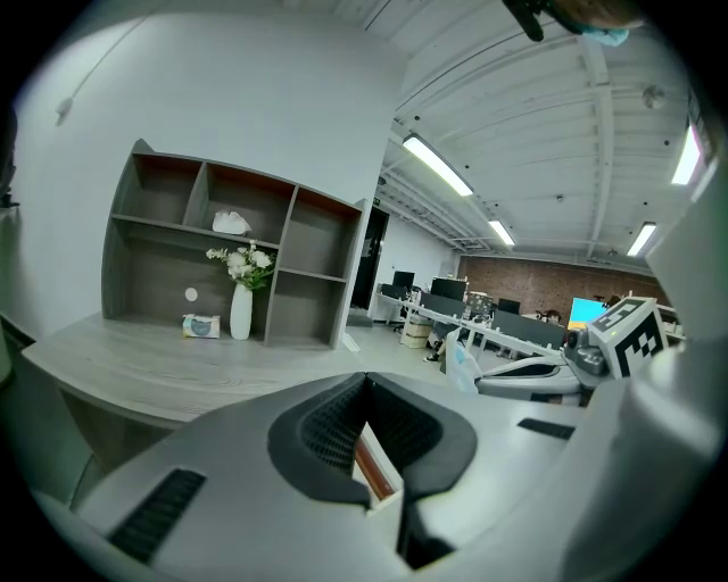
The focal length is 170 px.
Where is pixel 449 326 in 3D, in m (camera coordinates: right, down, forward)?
(1.356, 0.563, 2.567)

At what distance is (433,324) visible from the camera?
2.944m

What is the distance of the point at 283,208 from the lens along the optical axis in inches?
22.24

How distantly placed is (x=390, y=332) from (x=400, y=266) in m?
1.618

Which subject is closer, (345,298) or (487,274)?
(345,298)

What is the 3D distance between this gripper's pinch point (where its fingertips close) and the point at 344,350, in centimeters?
57.7

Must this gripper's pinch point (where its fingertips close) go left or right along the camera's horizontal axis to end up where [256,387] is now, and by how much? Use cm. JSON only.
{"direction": "left", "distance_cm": 25.5}

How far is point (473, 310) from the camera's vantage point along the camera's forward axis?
213.2 centimetres

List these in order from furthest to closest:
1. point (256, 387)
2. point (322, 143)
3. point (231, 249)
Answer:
point (322, 143) → point (231, 249) → point (256, 387)

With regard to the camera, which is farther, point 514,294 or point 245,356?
point 514,294

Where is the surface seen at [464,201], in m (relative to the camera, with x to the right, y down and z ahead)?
(1.830, -1.663, 2.702)

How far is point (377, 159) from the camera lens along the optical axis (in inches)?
28.32

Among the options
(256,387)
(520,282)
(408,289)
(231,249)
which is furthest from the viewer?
(520,282)

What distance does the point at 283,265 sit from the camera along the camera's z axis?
603 mm

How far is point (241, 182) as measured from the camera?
45.5 cm

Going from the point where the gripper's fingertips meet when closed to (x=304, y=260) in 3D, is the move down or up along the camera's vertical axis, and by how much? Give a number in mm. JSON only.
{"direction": "up", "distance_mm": 173}

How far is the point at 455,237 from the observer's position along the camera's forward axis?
4.305 meters

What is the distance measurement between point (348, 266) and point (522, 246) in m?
5.094

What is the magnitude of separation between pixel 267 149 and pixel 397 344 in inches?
117.02

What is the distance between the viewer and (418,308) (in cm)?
270.2

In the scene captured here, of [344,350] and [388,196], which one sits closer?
[344,350]

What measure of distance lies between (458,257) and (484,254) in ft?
2.708

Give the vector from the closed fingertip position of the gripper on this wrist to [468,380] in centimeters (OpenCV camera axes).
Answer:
(9.7, 3.7, 3.9)

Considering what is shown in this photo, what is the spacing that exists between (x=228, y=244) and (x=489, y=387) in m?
0.725

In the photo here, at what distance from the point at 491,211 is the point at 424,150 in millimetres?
2335

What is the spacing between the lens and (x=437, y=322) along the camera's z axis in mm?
2845

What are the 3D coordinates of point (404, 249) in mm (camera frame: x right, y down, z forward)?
(961, -1040, 4096)
